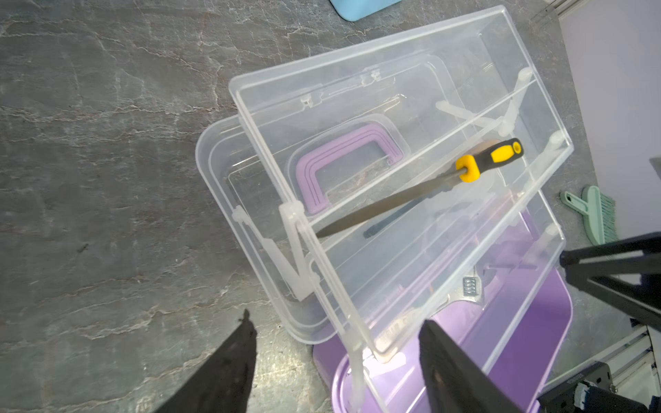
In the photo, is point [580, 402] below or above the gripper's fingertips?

below

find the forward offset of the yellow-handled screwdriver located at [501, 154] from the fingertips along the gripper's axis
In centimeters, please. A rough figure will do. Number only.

10

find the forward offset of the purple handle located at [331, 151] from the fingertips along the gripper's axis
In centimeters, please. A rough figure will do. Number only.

18

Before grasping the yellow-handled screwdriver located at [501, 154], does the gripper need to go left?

no

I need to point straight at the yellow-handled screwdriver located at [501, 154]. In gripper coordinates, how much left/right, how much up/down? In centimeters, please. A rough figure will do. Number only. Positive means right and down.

[12, -4]

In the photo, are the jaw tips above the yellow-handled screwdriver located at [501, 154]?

no

